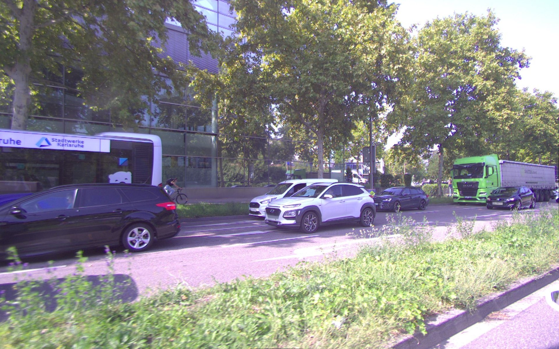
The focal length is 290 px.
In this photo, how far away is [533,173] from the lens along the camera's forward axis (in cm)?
2754

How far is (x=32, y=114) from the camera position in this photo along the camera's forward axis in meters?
18.0

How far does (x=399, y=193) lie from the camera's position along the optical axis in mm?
16925

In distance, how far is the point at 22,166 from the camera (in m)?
7.96

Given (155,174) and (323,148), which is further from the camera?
(323,148)

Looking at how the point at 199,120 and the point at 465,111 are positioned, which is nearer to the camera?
the point at 465,111

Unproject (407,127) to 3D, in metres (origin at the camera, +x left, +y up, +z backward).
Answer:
(-11.43, 4.31, -25.96)

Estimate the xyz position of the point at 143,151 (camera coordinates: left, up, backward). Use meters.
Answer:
(4.35, 0.75, -9.02)

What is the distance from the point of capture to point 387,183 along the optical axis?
122 feet

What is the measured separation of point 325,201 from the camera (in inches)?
360

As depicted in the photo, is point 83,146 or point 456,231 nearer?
point 456,231

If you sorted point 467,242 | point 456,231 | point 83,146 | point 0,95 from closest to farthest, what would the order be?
point 467,242 < point 456,231 < point 83,146 < point 0,95

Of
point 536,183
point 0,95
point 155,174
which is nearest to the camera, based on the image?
point 155,174

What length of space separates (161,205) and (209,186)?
58.8 ft

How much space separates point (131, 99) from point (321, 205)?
28.2 ft

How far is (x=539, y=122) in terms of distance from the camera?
31937 millimetres

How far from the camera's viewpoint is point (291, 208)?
334 inches

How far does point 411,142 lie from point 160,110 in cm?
2355

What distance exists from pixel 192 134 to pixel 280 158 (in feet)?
47.9

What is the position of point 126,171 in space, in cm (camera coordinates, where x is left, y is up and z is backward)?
(466, 14, -860)

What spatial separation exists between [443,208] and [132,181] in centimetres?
1651

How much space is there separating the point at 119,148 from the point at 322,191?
6.37 metres

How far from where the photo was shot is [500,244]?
18.0ft
